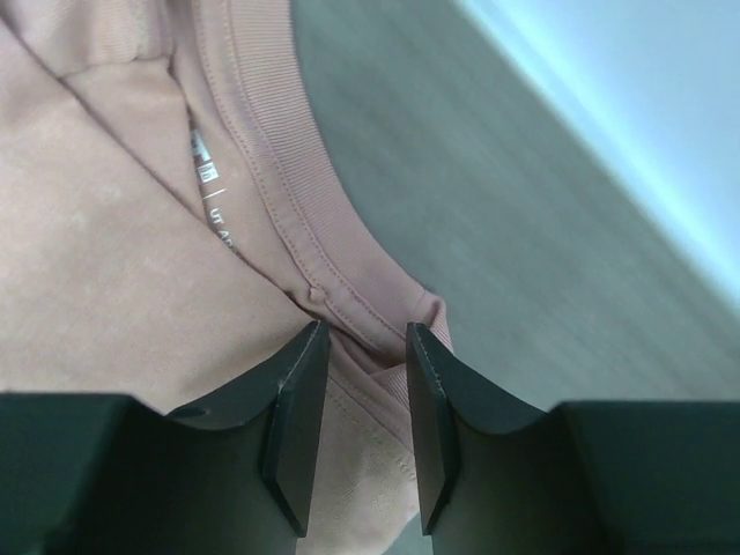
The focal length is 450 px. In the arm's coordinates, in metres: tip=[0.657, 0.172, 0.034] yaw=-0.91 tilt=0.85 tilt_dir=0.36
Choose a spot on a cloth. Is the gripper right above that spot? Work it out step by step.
Cloth: pixel (180, 226)
Going straight down, the gripper lands at: (363, 331)
Gap right in the picture ≈ -0.056 m
Gap up in the picture ≈ 0.034 m
Picture right, in the arm's axes = (cos(yaw), sin(yaw)) = (cos(-0.91), sin(-0.91)) = (0.614, -0.790)
Picture up, in the arm's axes = (-sin(yaw), cos(yaw)) = (0.790, 0.614)
Move = gap right × picture right + gap up × picture up = -0.056 × (0.614, -0.790) + 0.034 × (0.790, 0.614) = (-0.008, 0.065) m
Target = tip + move = (0.657, 0.172) + (-0.008, 0.065) = (0.649, 0.237) m
Length of the move = √((-0.008)² + 0.065²) = 0.065 m
Lined up (within 0.02 m)? 0.065 ≥ 0.02, so no
